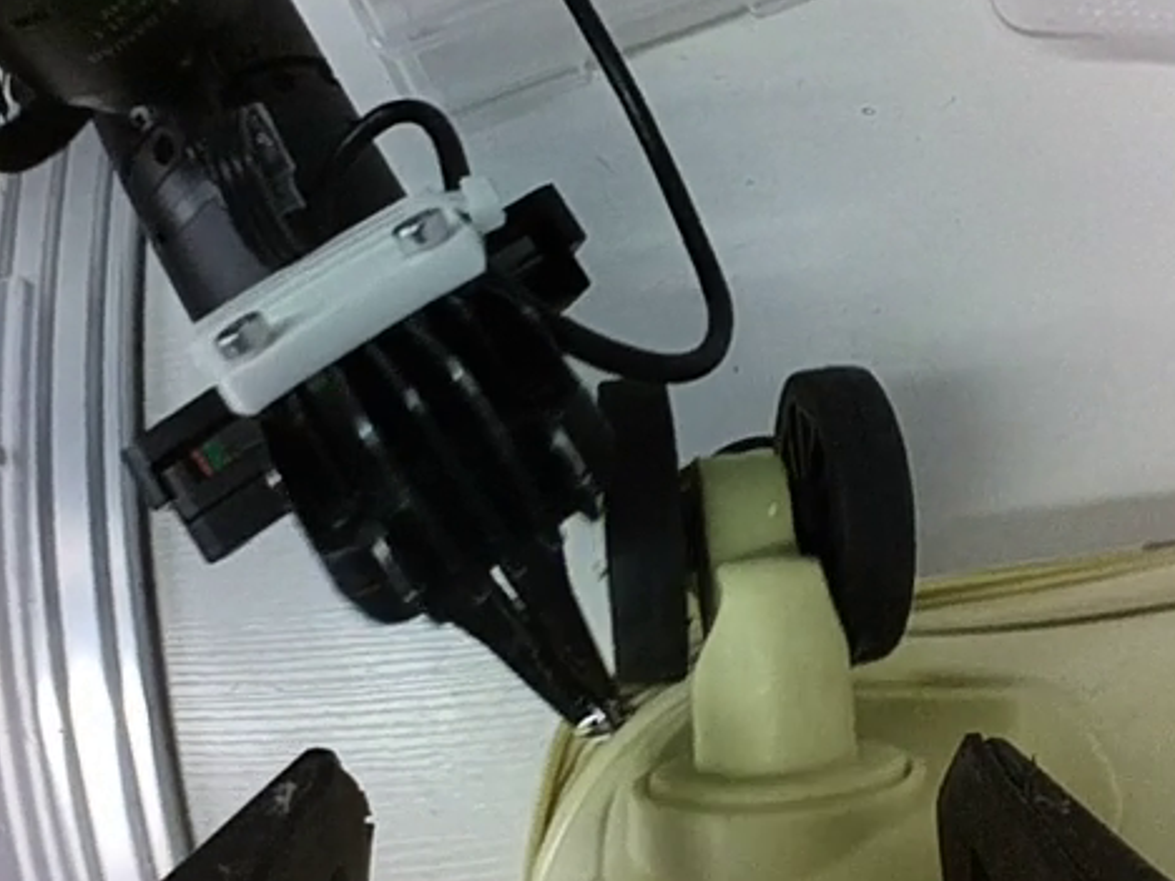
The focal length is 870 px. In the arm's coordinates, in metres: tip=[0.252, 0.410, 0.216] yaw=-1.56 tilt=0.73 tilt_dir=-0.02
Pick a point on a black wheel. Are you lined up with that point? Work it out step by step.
Black wheel: at (839, 443)
Where the gripper would land if lowered vertically: (642, 666)
Gap right in the picture ≈ 0.029 m
Gap up in the picture ≈ 0.048 m
Picture right, in the arm's axes = (cos(yaw), sin(yaw)) = (cos(-1.56), sin(-1.56)) = (0.011, -1.000)
Picture up, in the arm's axes = (-sin(yaw), cos(yaw)) = (1.000, 0.011)
Move = gap right × picture right + gap up × picture up = 0.029 × (0.011, -1.000) + 0.048 × (1.000, 0.011) = (0.048, -0.028) m
New position = tip + move = (0.252, 0.410) + (0.048, -0.028) = (0.300, 0.382) m
Length of the move = √(0.048² + (-0.028)²) = 0.056 m
Lined up (within 0.02 m)? 0.056 ≥ 0.02, so no
